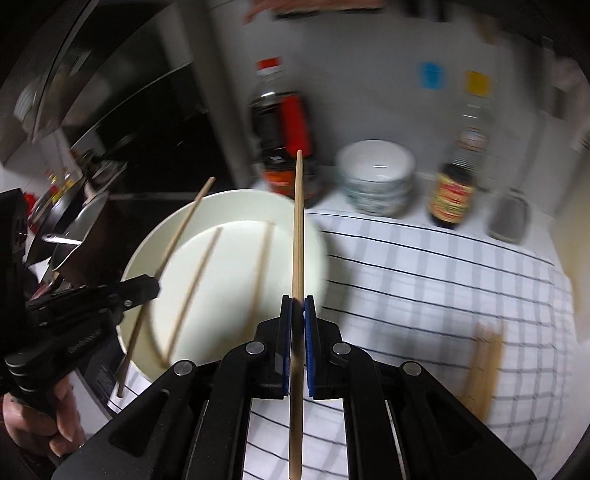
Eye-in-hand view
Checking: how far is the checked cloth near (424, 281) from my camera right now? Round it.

~11 inches

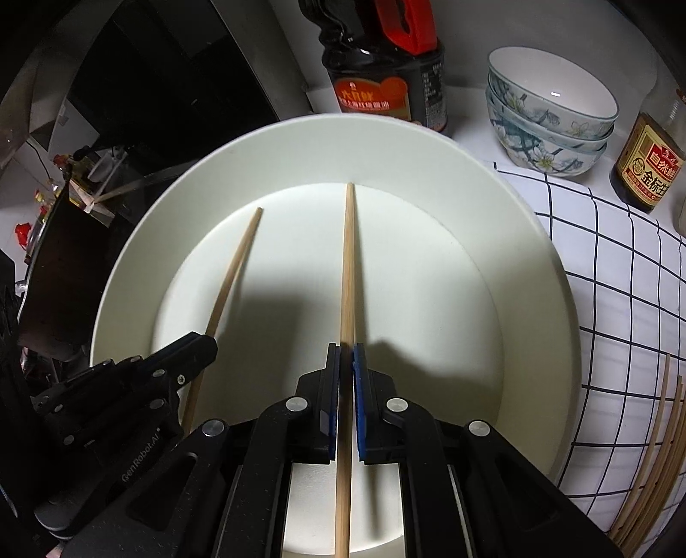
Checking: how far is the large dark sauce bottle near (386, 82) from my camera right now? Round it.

~6 inches

